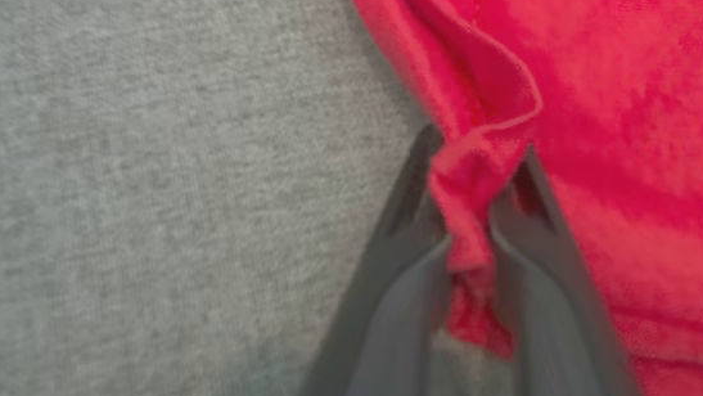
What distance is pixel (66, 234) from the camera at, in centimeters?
9.6 cm

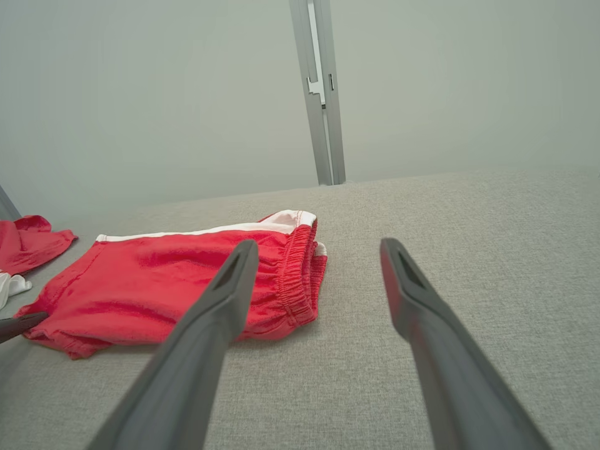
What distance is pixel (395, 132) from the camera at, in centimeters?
73.9 cm

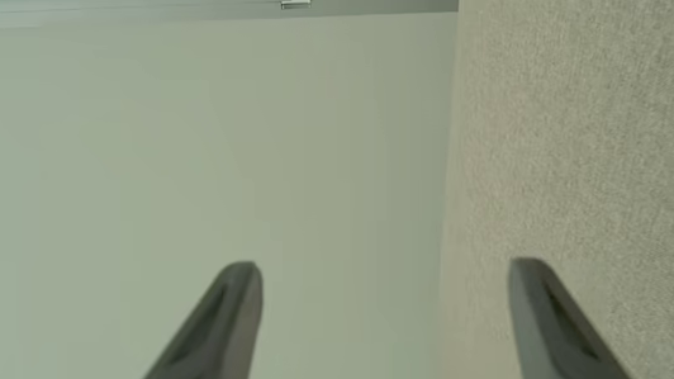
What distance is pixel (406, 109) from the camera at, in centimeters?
84.3 cm

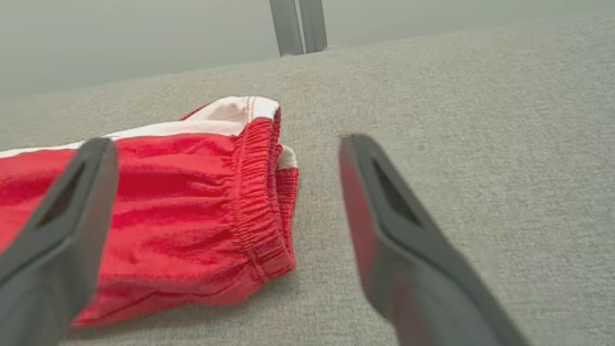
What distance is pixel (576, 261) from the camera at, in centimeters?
29.2 cm

